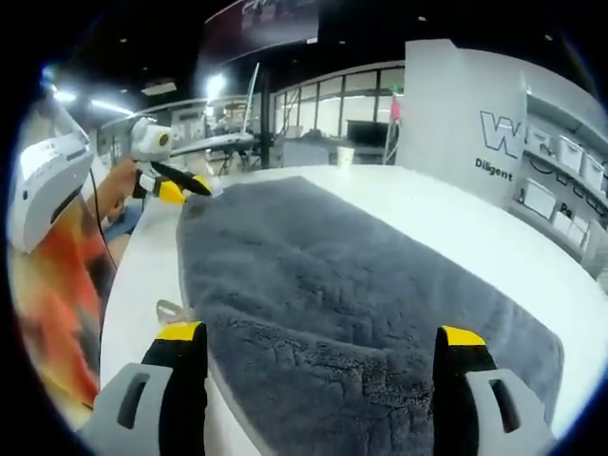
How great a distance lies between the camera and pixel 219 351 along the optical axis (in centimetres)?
12.4

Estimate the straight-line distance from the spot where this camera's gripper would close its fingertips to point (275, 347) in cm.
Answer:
5.1

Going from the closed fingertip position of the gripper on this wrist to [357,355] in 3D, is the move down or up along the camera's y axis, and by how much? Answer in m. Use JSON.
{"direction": "down", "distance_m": 0.035}

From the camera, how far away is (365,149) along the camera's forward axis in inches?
97.47

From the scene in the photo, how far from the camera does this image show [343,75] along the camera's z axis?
3482 millimetres

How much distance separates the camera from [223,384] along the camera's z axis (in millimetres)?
102

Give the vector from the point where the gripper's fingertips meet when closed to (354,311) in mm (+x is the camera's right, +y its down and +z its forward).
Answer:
(25, 13, 44)

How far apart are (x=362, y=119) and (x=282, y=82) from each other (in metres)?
3.177

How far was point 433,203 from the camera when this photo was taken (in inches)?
19.64

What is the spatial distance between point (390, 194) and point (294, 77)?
5.866 m

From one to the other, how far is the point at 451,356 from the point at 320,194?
1.385 ft

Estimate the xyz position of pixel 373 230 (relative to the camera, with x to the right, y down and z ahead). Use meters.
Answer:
(0.095, -0.009, 0.314)

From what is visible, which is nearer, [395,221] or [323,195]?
[395,221]

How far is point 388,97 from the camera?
9.577 ft

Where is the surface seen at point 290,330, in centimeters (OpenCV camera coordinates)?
(-2.0, 7.6, 15.0)

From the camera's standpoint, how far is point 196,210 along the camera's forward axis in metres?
0.340

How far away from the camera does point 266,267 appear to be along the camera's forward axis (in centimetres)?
22.0

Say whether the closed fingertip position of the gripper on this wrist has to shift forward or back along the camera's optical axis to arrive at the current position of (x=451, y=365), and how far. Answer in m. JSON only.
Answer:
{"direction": "back", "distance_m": 0.069}

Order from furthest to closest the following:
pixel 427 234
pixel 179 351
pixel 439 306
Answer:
pixel 427 234 → pixel 439 306 → pixel 179 351

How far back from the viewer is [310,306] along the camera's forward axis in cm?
17.5

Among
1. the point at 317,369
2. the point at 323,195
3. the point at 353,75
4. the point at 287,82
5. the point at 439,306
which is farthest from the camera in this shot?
the point at 287,82

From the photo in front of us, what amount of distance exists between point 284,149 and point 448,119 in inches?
93.21

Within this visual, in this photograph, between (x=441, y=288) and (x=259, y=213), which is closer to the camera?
(x=441, y=288)

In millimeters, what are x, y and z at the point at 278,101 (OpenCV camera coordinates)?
(-1170, -4447, 5477)

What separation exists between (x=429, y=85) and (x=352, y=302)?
3.007 meters

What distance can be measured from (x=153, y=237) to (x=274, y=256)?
228mm

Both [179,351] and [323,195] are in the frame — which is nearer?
[179,351]
